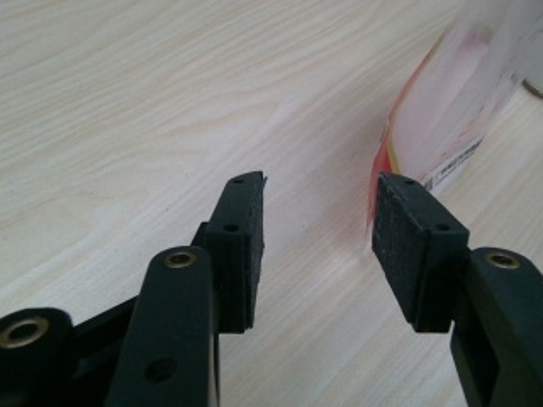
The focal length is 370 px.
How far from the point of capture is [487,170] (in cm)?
21.2

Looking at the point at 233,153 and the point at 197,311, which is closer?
the point at 197,311

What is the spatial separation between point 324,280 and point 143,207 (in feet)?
0.315

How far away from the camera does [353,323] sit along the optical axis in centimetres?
16.3

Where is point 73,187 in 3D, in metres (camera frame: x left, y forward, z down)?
(0.099, 0.190, -0.008)

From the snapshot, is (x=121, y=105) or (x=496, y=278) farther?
(x=121, y=105)

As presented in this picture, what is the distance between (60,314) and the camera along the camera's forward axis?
0.063m

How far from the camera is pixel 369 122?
0.225 m

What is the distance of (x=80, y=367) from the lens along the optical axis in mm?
63

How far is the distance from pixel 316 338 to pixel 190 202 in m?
0.090

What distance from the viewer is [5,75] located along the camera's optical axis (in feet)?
0.738

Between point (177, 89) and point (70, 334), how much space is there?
7.60 inches

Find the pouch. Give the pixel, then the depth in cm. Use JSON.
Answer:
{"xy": [445, 109], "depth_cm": 13.3}

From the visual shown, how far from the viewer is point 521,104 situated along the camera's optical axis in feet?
0.796

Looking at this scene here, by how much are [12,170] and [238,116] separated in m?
0.119

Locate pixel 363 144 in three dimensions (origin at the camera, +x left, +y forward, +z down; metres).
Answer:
(-0.055, 0.216, -0.035)

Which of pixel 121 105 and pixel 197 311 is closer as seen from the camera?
pixel 197 311

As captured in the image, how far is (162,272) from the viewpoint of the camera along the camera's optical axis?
71 mm
